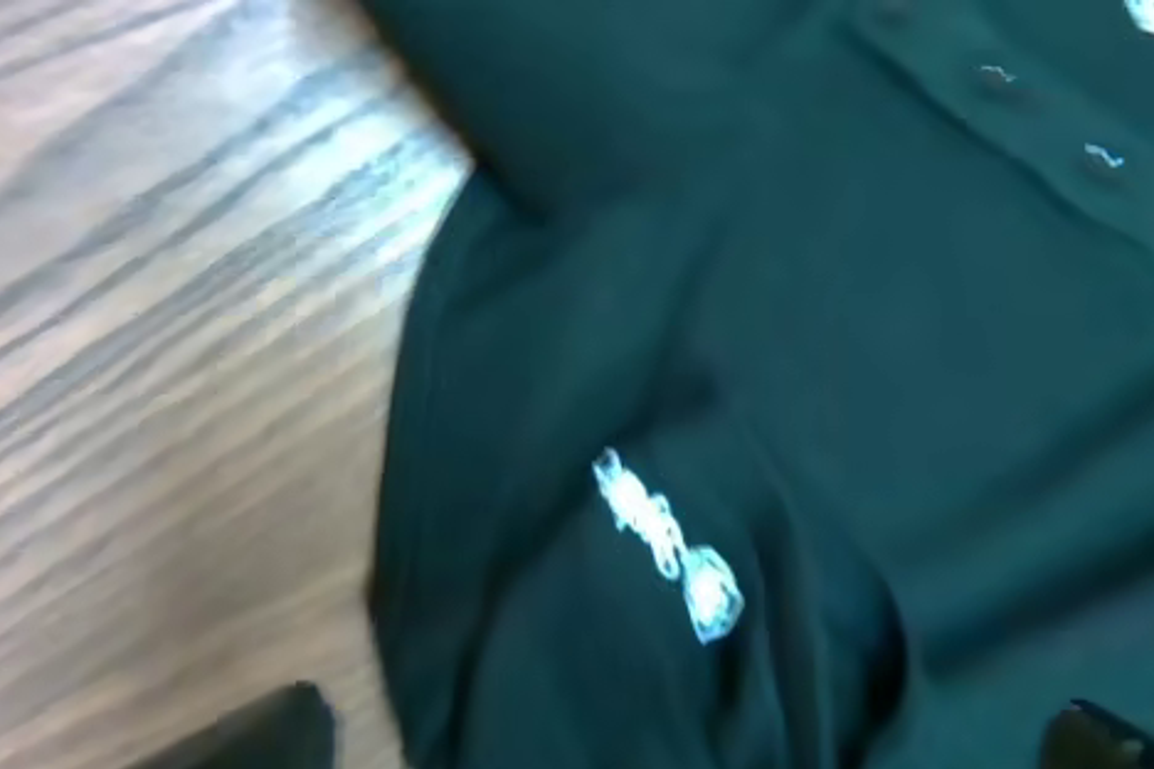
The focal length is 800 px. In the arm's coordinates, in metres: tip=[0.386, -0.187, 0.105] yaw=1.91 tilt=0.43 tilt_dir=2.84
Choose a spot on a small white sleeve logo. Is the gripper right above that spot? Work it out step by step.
Small white sleeve logo: at (669, 548)
Where the gripper would land: (577, 535)
Error right in the image ≈ 0.022 m
Error up in the image ≈ -0.004 m
Image right, in the arm's axes = (cos(yaw), sin(yaw)) = (cos(1.91), sin(1.91)) = (-0.333, 0.943)
Image up, in the arm's axes = (-sin(yaw), cos(yaw)) = (-0.943, -0.333)
Move = error right × image right + error up × image up = 0.022 × (-0.333, 0.943) + (-0.004) × (-0.943, -0.333) = (-0.004, 0.022) m
New position = tip + move = (0.386, -0.187) + (-0.004, 0.022) = (0.382, -0.165) m
Distance to move = √((-0.004)² + 0.022²) = 0.022 m
Lined up (within 0.02 m)? 0.022 ≥ 0.02, so no
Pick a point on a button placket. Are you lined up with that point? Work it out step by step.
Button placket: at (1049, 124)
Where the gripper would land: (577, 535)
Error right in the image ≈ 0.134 m
Error up in the image ≈ 0.109 m
Image right, in the arm's axes = (cos(yaw), sin(yaw)) = (cos(1.91), sin(1.91)) = (-0.333, 0.943)
Image up, in the arm's axes = (-sin(yaw), cos(yaw)) = (-0.943, -0.333)
Move = error right × image right + error up × image up = 0.134 × (-0.333, 0.943) + 0.109 × (-0.943, -0.333) = (-0.147, 0.090) m
New position = tip + move = (0.386, -0.187) + (-0.147, 0.090) = (0.239, -0.097) m
Distance to move = √((-0.147)² + 0.090²) = 0.172 m
Lined up (within 0.02 m)? 0.172 ≥ 0.02, so no
